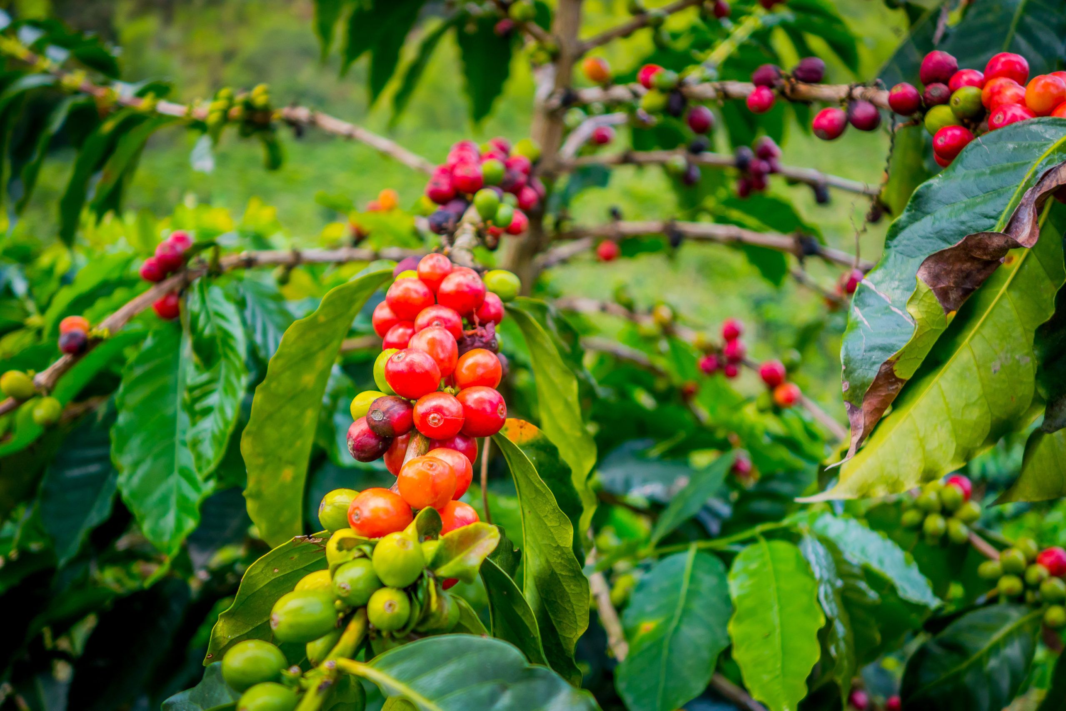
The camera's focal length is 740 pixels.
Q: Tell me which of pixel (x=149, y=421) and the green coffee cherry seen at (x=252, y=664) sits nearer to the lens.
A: The green coffee cherry seen at (x=252, y=664).
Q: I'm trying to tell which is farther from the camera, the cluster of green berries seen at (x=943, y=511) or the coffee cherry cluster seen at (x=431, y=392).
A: The cluster of green berries.
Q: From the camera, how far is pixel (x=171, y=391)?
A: ~328 millimetres.
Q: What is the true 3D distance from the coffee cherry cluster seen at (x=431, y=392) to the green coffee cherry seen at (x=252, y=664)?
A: ~78 millimetres.
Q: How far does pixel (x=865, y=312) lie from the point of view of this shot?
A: ~210 millimetres.
